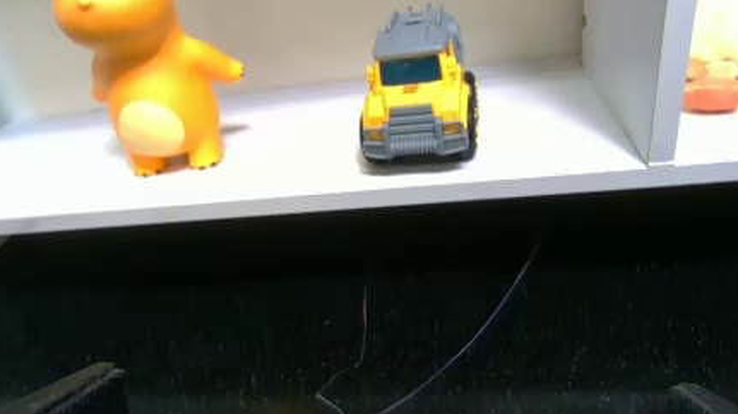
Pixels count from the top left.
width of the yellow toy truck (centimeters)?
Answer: 5.8
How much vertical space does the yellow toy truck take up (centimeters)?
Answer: 6.9
